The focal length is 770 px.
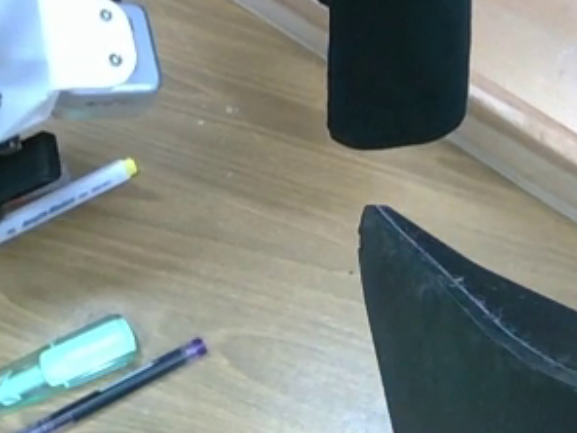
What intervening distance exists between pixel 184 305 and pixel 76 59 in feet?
0.594

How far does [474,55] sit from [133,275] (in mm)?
249

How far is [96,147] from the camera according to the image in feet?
1.459

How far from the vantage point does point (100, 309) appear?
0.416 m

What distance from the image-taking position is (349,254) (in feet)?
1.439

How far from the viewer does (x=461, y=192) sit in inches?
17.98

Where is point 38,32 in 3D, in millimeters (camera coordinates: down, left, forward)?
(-69, 94, 273)

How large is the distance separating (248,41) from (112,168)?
0.120m

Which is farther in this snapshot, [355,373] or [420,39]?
[355,373]

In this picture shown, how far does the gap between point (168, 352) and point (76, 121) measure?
0.484ft

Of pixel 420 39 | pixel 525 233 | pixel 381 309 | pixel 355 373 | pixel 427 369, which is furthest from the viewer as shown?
pixel 525 233

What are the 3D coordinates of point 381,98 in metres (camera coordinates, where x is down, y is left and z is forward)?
(-0.049, -0.038, 0.319)

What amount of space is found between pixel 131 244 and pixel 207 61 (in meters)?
0.125

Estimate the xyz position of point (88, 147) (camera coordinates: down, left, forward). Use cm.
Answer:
(-4.1, 11.9, 44.4)

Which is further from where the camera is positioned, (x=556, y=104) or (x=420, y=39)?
(x=556, y=104)

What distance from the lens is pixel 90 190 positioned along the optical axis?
432mm

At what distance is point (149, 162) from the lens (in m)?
0.445

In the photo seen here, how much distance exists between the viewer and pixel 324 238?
0.440 metres

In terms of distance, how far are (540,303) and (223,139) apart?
36.3 centimetres

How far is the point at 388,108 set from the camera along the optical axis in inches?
12.80

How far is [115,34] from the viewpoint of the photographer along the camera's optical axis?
28.5cm

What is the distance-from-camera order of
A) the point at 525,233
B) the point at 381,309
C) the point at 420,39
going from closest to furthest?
the point at 381,309, the point at 420,39, the point at 525,233

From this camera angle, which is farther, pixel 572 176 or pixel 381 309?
pixel 572 176
